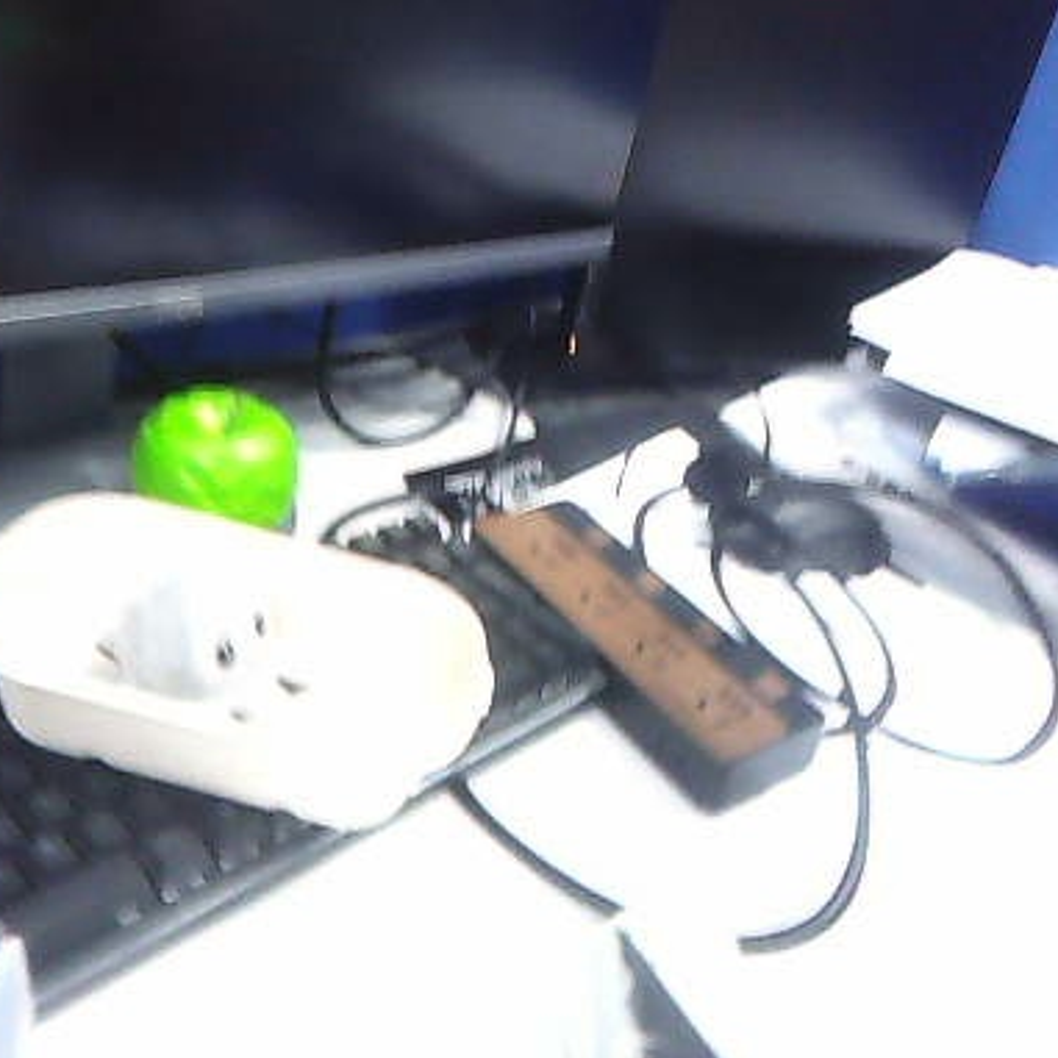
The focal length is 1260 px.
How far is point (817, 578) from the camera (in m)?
0.73
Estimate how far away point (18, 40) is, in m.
0.48
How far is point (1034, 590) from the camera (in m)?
0.74
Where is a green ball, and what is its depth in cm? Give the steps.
Location: (215, 451)
Edge pixels: (141, 429), (296, 470)
Span in pixels = √((296 − 141)² + (470 − 429)²) = 160 px
Actual span ≈ 7.6 cm
Depth = focal length × actual span ÷ span in pixels = 1260 × 7.6 ÷ 160 = 59.9 cm
